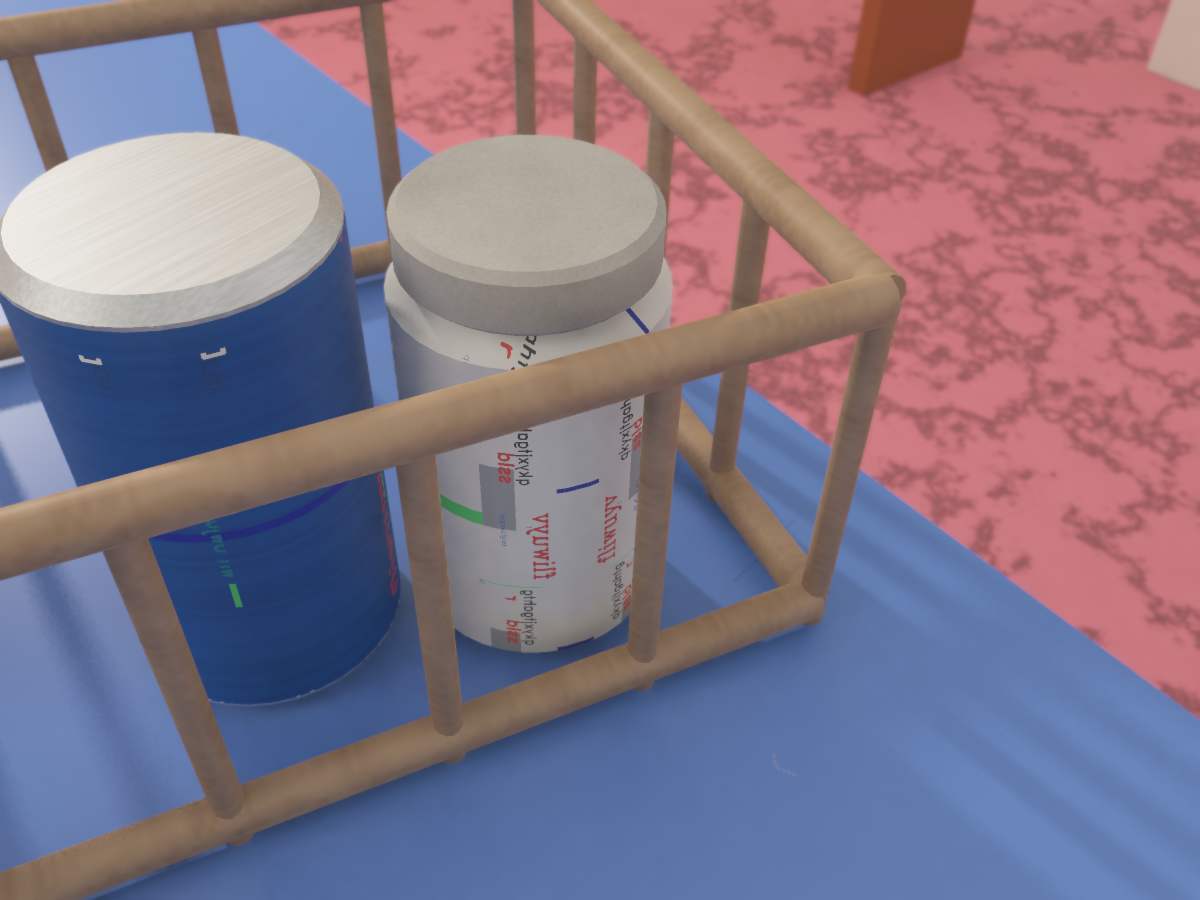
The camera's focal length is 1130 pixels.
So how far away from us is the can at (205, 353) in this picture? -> approx. 20.1 centimetres
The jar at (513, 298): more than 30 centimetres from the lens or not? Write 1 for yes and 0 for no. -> 0
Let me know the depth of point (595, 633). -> approx. 28.5 centimetres
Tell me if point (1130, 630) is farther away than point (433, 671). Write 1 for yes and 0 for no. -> 1
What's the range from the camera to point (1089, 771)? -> approx. 26.9 centimetres
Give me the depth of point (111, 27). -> approx. 31.5 centimetres
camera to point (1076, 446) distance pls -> approx. 151.4 centimetres
